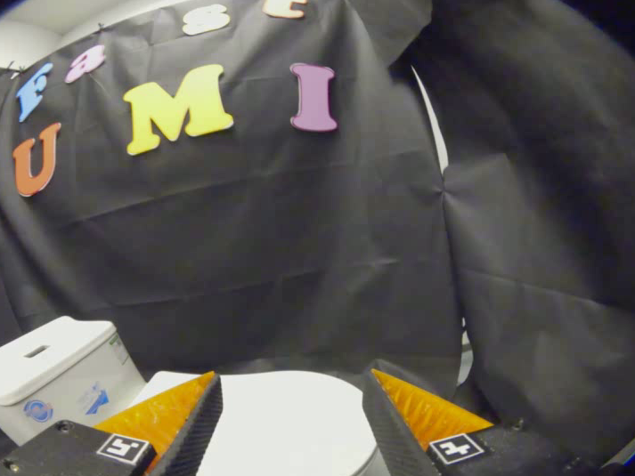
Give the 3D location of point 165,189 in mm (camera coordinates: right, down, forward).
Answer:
(-525, -209, 891)

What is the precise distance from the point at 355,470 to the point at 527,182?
71.7 centimetres

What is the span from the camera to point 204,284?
0.972m

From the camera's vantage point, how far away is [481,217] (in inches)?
28.89

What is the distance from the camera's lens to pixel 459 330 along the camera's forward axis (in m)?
0.923

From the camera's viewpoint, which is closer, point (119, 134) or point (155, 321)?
point (119, 134)

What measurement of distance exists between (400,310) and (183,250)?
824 millimetres

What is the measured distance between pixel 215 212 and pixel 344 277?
522 mm

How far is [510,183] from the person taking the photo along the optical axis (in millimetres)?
586

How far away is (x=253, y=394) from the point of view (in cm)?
43.4

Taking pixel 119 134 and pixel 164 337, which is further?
pixel 164 337

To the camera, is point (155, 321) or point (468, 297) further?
point (155, 321)

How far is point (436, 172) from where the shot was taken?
86.0 centimetres

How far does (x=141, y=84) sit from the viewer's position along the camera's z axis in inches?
31.42

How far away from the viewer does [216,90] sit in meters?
0.840

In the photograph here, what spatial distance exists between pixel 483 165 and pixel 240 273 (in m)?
0.875

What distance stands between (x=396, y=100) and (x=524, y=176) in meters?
0.515

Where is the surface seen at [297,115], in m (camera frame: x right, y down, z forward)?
(-0.062, -0.484, 0.896)

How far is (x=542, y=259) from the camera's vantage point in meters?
0.521

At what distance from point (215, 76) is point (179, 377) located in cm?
107.5

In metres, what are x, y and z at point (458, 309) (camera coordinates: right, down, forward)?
(0.517, 0.282, 0.923)
